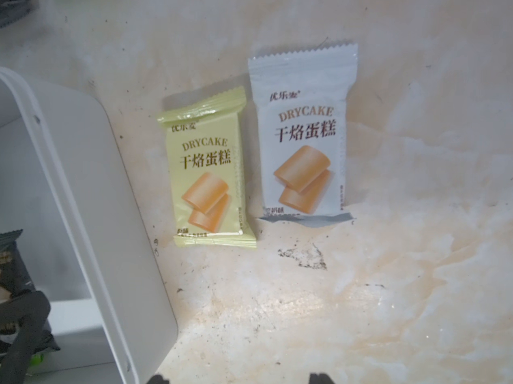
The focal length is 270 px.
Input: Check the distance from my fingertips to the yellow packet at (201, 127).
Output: roughly 4.6 in
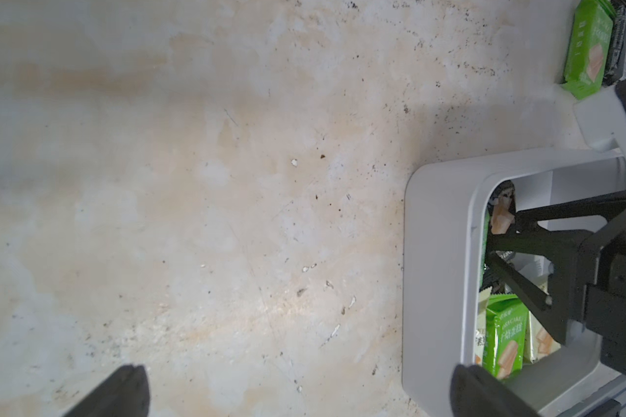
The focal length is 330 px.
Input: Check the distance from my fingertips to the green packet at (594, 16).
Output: roughly 14.5 in
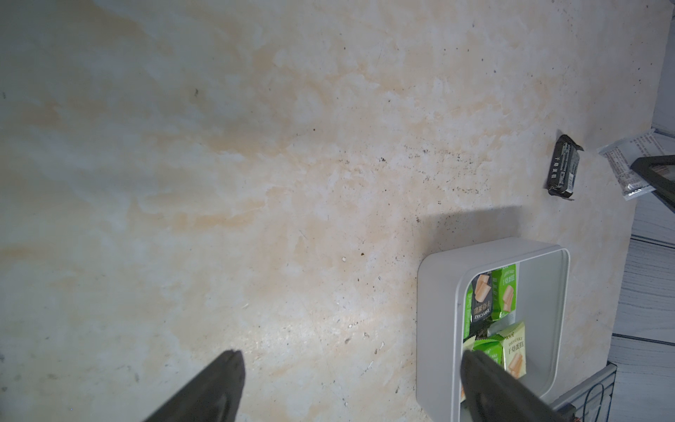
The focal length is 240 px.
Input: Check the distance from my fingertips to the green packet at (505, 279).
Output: roughly 11.2 in
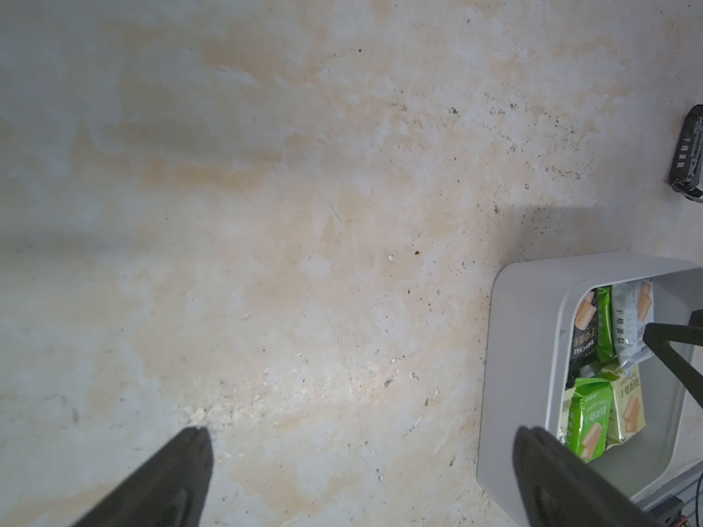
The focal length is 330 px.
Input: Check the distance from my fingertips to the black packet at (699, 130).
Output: roughly 16.9 in
